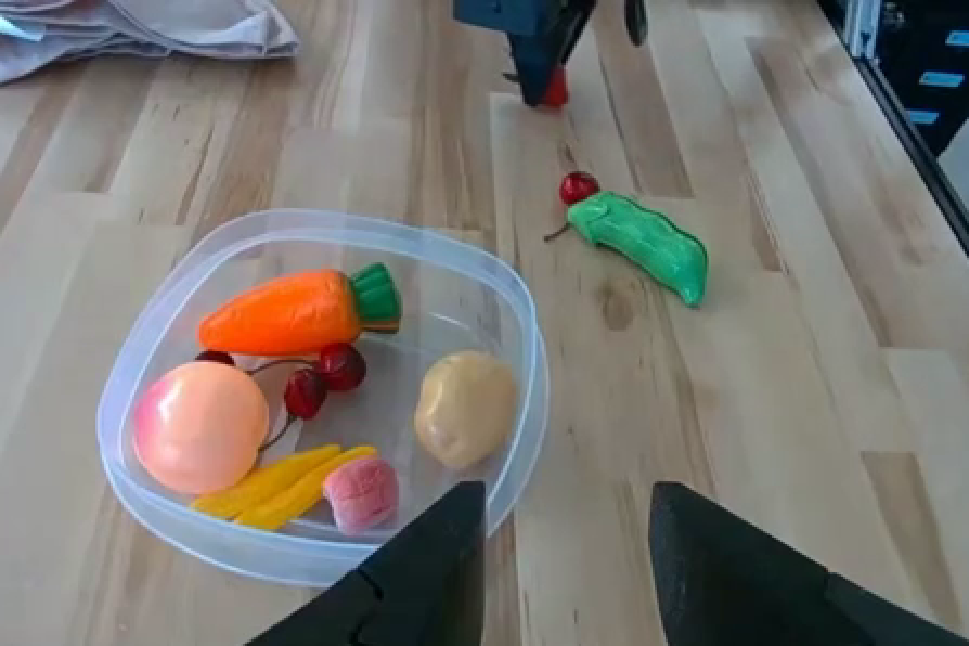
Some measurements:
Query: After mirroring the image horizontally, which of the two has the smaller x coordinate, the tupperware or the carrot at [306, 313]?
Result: the tupperware
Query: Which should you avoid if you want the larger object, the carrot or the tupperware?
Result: the carrot
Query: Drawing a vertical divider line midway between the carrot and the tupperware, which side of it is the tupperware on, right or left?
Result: right
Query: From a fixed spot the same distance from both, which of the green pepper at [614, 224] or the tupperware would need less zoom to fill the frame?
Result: the tupperware
